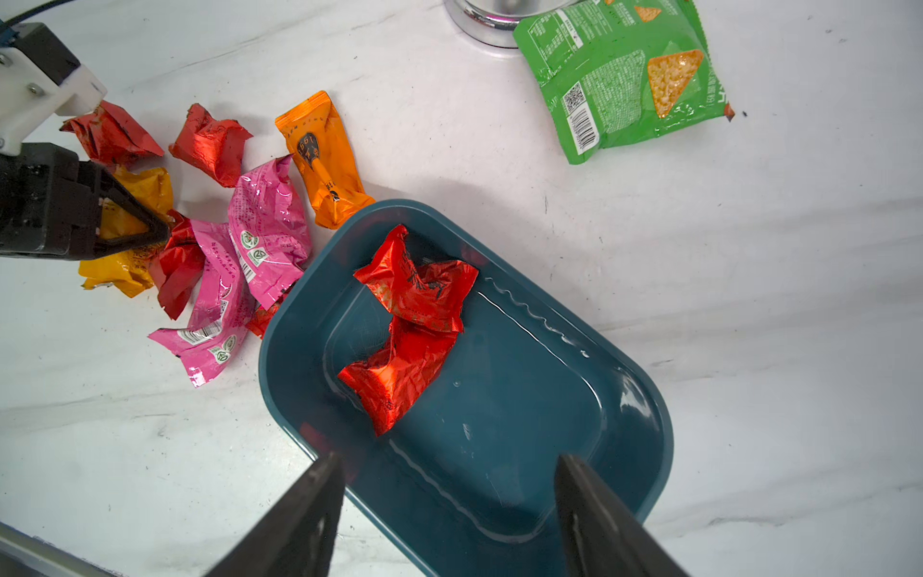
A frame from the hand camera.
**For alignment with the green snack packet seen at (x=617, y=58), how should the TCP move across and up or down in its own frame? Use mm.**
119 millimeters right and 123 millimeters up.

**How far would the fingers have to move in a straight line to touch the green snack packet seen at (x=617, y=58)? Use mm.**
Approx. 280 millimeters.

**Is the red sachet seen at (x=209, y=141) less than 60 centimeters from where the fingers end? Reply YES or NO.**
YES.

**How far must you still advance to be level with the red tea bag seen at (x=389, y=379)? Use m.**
Approx. 0.110 meters.

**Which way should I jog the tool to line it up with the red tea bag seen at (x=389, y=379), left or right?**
Left.

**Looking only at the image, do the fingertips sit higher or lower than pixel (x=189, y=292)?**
Lower.

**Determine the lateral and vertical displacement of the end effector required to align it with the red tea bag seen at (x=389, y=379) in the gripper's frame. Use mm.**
45 millimeters left and 64 millimeters down.

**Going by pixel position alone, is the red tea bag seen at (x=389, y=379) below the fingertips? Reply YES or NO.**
NO.

